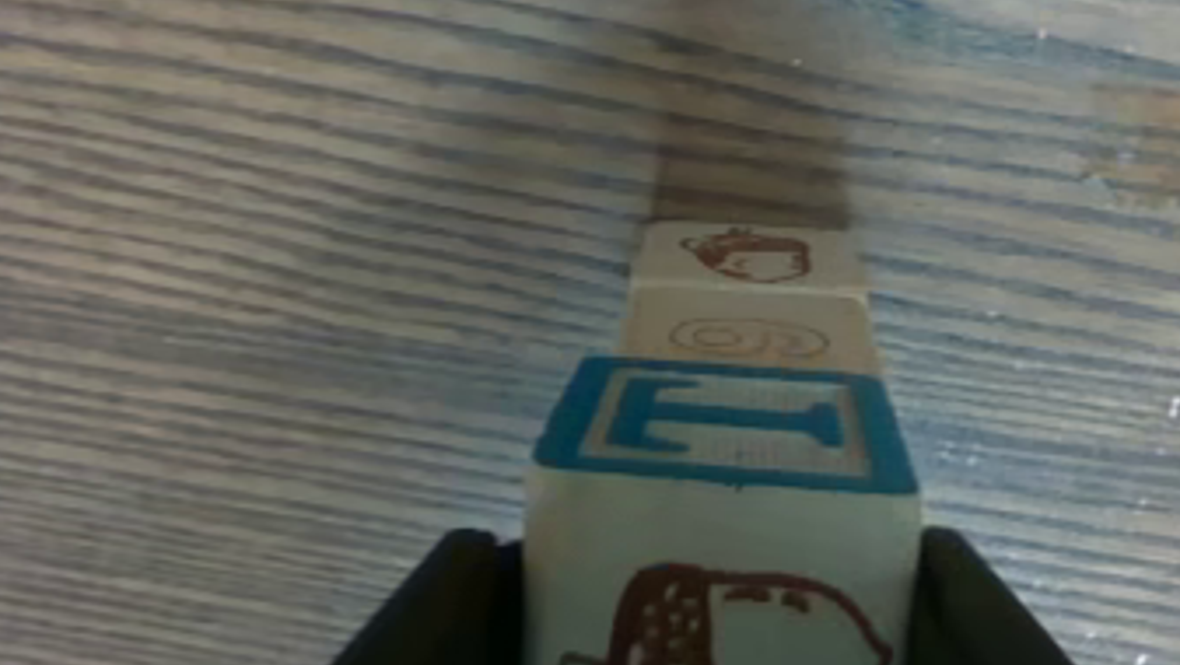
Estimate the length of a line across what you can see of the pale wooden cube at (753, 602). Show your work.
Actual size ~ 2.8 cm
Edge pixels: (525, 583), (905, 615)
Size in pixels = sqrt((905 - 525)**2 + (615 - 583)**2) = 381 px
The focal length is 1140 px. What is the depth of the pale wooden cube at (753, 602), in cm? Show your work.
Distance = focal length * actual size / size in pixels = 1140 * 2.8 / 381 = 8.4 cm
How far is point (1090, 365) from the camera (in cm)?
17.4
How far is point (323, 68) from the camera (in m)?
0.172
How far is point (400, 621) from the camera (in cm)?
7.5
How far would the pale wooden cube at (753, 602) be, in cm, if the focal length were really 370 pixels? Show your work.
Distance = focal length * actual size / size in pixels = 370 * 2.8 / 381 = 2.7 cm
